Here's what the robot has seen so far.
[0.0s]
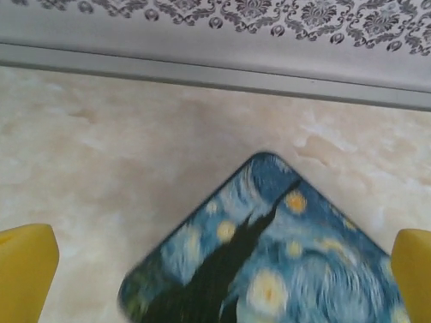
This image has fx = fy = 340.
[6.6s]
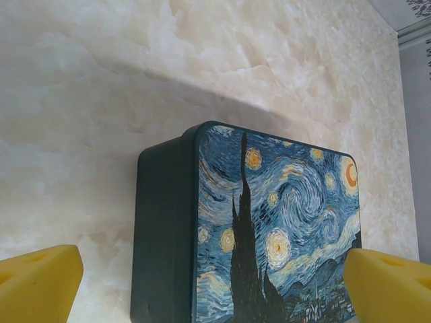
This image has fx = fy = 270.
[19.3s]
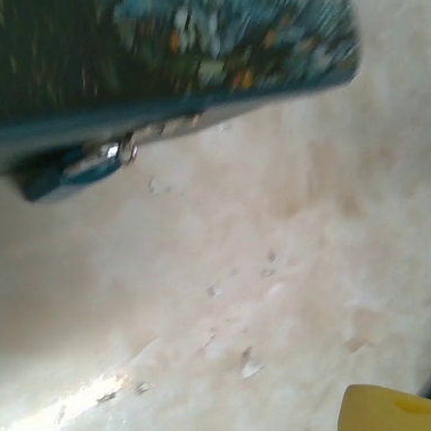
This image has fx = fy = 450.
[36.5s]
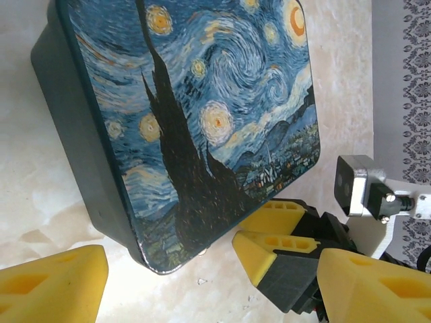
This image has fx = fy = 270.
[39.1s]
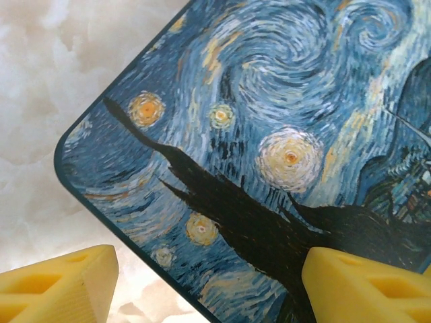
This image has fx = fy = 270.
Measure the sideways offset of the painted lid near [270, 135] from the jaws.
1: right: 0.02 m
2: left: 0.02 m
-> 1
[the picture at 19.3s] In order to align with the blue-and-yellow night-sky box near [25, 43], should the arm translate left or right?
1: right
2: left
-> 2
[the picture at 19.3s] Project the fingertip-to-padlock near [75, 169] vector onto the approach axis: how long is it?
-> 0.05 m
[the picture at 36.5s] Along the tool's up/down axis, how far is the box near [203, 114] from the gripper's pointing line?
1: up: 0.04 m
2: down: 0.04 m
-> 1
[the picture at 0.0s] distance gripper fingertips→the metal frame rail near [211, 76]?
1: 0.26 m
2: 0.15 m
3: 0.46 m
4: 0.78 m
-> 1
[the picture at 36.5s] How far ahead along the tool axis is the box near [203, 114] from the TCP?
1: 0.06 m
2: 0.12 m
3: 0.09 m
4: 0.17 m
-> 1
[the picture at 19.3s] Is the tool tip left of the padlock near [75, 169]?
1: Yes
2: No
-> 2
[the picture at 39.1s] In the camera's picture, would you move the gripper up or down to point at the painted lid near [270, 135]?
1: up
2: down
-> 1
